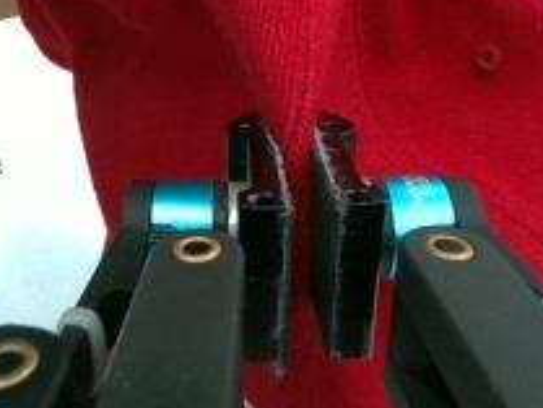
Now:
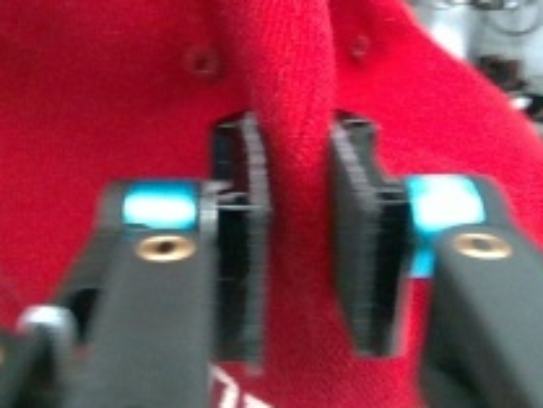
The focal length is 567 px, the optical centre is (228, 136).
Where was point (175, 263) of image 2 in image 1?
moved
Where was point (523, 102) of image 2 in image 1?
out of view
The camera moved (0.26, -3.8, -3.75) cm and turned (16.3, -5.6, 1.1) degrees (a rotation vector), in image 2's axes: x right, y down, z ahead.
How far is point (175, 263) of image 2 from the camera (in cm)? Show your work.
Same point in image 1: it moved, so can't triangulate
Depth ≈ 7.0 cm
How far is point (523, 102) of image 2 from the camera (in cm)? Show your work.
Same point in image 1: out of view, so can't triangulate
Depth ≈ 301.3 cm
